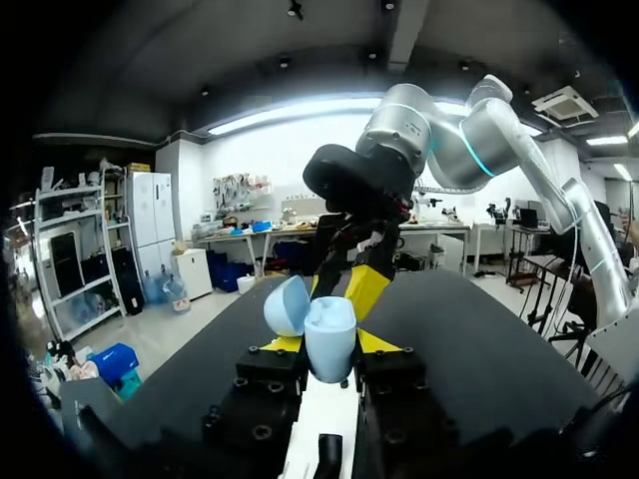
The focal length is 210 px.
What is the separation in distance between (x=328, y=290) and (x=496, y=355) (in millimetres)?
295

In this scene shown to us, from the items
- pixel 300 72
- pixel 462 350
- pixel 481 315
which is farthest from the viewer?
pixel 300 72

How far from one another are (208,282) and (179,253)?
22.65 inches

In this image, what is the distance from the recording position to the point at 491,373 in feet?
0.66

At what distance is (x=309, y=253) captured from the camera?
2199 mm

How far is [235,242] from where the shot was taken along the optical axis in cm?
313.2

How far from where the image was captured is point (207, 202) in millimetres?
3323

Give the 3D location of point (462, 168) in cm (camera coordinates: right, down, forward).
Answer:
(18.5, -11.9, 24.5)

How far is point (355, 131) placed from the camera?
112.59 inches

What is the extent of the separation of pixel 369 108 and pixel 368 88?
0.44 m

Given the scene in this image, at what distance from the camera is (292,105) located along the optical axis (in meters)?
2.34

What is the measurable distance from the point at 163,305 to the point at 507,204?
500.7 cm

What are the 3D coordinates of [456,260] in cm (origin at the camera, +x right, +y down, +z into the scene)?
(190.4, 15.2, 288.4)

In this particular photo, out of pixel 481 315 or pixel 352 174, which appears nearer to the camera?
pixel 352 174

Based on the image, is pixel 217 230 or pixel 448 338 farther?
pixel 217 230

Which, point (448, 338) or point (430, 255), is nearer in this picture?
point (448, 338)

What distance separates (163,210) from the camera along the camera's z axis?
2.47m

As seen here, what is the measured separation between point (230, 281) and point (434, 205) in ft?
9.36

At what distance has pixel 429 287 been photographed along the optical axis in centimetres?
54.2

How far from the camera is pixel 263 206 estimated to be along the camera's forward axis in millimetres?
3208

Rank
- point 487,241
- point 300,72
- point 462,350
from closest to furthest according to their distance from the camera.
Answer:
point 462,350
point 300,72
point 487,241

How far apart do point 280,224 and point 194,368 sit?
2974 millimetres

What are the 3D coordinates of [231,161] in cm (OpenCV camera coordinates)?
(-181.1, -158.5, 315.0)
